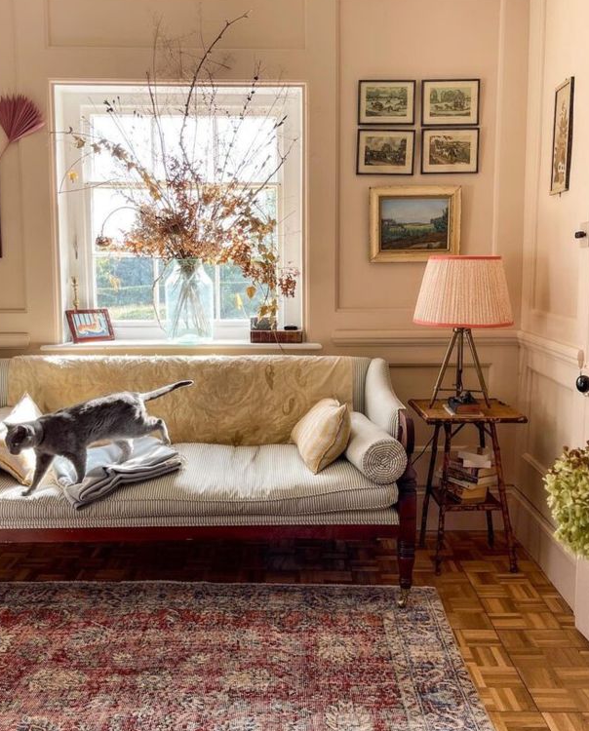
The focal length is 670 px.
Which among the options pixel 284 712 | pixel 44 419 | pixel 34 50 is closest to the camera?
pixel 284 712

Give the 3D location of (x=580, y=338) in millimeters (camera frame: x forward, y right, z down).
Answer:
(2627, 1111, -106)

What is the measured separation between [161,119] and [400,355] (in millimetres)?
1739

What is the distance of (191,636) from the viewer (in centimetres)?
245

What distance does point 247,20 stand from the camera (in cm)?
321

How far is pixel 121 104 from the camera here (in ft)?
11.3

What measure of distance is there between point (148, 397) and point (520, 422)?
1632 millimetres

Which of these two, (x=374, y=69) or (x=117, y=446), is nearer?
(x=117, y=446)

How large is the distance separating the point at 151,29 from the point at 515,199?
77.7 inches

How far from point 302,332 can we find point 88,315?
1126mm

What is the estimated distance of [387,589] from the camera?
2822 mm

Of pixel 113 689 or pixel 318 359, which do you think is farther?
pixel 318 359

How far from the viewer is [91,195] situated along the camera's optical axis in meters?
3.52

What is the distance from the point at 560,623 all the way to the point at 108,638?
66.3 inches

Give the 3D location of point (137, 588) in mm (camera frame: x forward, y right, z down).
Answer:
(2799, -647, 917)

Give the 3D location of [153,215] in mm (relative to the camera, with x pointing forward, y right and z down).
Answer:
(3266, -694, -738)

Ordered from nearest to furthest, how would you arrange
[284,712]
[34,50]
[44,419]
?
1. [284,712]
2. [44,419]
3. [34,50]

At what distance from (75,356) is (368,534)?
1.62 m

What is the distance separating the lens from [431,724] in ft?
6.64

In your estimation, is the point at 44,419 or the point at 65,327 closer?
the point at 44,419

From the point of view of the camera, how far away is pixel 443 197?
3.32 meters

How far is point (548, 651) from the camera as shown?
242 cm

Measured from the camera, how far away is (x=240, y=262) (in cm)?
336
